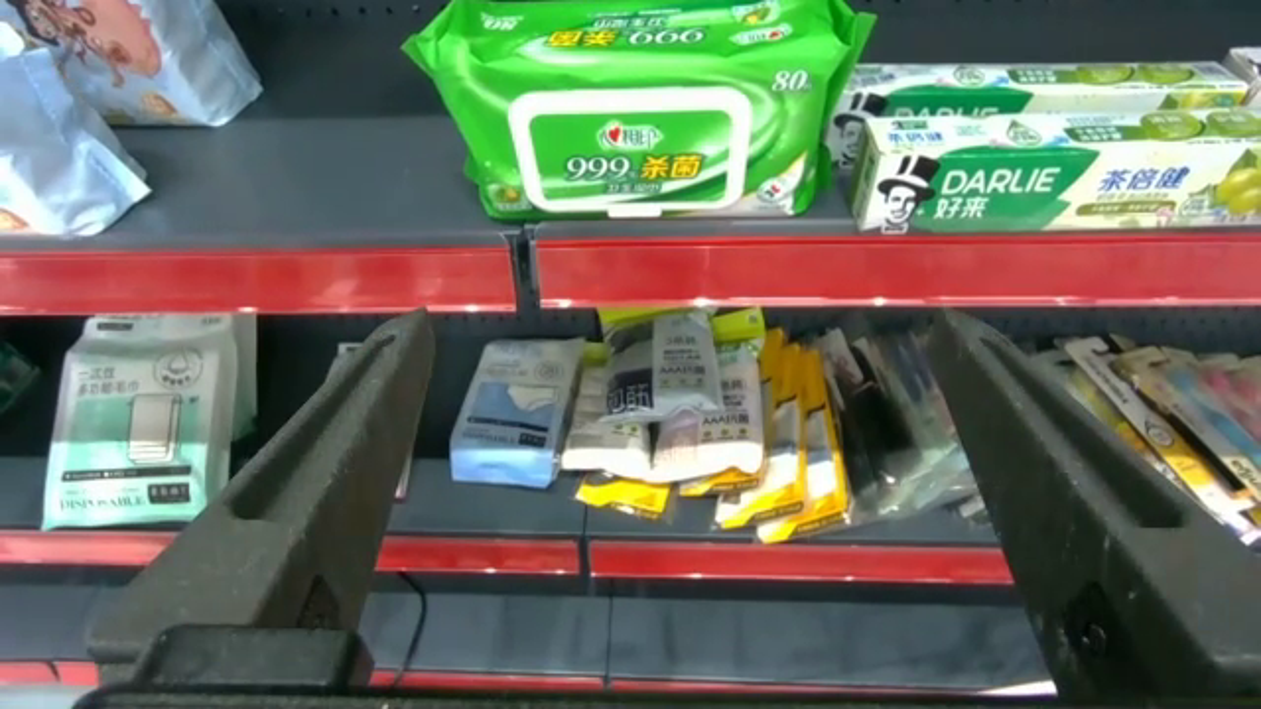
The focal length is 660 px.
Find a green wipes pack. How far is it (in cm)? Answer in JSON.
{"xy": [641, 109], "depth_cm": 31.1}
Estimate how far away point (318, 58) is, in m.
0.551
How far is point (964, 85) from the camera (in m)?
0.371
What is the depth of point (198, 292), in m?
0.421
